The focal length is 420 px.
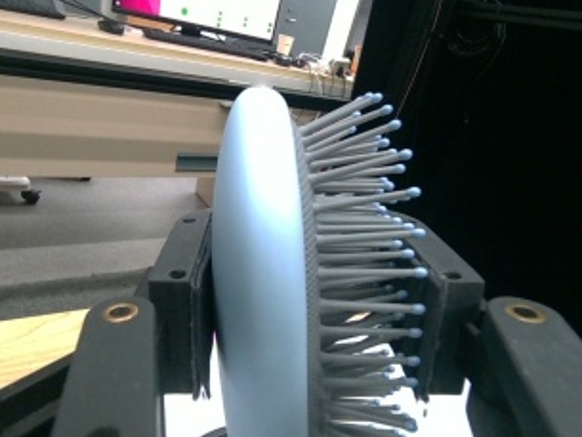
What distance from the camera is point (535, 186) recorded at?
3.939 feet

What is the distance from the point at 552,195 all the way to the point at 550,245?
0.13 metres

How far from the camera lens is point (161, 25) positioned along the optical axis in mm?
1448

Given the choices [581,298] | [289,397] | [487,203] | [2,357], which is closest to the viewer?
[289,397]

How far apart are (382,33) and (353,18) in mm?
4165

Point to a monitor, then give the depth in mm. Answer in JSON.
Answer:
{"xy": [201, 10], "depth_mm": 1465}

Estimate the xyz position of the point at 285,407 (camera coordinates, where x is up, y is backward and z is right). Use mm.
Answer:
(-33, -71, -1)

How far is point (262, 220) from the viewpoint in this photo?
0.07m

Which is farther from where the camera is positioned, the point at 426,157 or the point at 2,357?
the point at 426,157

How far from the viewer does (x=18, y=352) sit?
0.30 meters

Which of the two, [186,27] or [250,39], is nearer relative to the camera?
[186,27]

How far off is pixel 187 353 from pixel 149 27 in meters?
1.56

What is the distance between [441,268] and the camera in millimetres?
85

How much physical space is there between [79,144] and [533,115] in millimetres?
1287

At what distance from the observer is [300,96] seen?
44.45 inches

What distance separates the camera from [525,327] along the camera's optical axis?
7.1 centimetres

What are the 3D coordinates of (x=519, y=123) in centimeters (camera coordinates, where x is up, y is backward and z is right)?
(26.8, -122.4, 64.0)

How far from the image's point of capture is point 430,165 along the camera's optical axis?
1.46 metres
